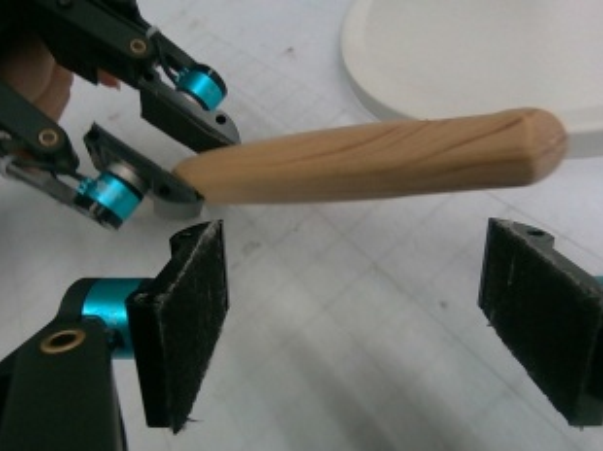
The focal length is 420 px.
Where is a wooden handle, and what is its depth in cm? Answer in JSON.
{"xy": [388, 160], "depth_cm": 9.5}
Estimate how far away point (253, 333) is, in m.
0.16
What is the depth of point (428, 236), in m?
0.15
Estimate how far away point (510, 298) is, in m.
0.09
